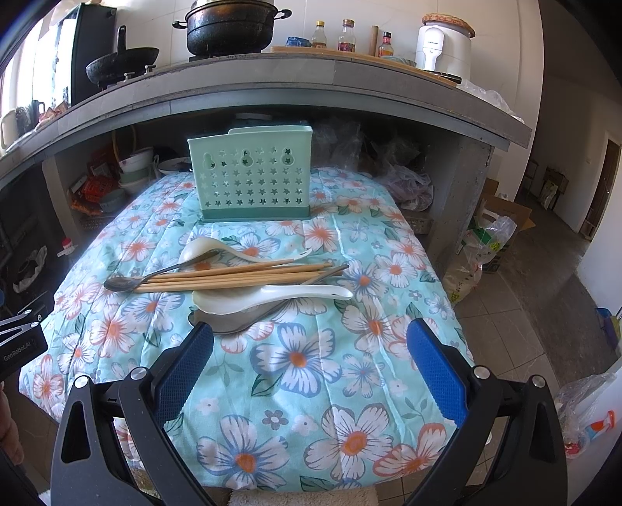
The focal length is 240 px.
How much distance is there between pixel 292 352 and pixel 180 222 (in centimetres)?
28.9

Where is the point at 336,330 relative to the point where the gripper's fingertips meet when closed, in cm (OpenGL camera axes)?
(2.6, -3.4, -9.2)

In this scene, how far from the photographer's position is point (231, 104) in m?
0.434

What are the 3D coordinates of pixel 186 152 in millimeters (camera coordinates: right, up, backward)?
(-571, 493, -943)

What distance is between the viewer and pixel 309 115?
83.1 centimetres

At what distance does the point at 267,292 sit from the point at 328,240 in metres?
0.126

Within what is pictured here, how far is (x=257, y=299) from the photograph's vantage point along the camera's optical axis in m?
0.241

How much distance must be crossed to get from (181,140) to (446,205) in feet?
3.638

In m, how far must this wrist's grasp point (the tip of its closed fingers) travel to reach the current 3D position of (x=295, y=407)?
0.084

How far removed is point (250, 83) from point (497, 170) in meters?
1.443

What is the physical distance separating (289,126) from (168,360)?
1.172 feet

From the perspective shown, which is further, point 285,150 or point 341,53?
point 341,53

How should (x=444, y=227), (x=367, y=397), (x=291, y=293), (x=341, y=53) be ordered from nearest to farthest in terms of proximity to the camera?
(x=367, y=397), (x=291, y=293), (x=341, y=53), (x=444, y=227)

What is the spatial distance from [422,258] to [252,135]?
0.993 ft

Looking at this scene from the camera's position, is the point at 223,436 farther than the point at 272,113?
No

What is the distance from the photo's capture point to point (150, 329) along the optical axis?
195 millimetres

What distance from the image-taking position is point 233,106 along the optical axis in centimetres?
44.2

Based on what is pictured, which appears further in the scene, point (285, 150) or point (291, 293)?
point (285, 150)

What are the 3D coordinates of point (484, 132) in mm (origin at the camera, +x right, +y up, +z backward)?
(482, 342, -453)

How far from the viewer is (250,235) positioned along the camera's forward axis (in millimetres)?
318

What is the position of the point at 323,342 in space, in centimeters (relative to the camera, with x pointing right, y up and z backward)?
(1.4, -7.9, -21.1)

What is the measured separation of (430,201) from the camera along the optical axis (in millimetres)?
683

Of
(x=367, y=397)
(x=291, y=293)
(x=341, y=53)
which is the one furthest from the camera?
(x=341, y=53)

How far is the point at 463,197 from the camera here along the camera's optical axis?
59.9 centimetres

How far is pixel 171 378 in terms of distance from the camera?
67mm

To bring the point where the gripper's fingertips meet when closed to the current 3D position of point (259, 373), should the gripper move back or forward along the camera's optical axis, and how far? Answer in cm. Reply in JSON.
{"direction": "forward", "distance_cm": 5.4}

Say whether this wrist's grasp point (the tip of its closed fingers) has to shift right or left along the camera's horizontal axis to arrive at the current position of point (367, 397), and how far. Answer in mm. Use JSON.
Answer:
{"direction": "right", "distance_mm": 48}
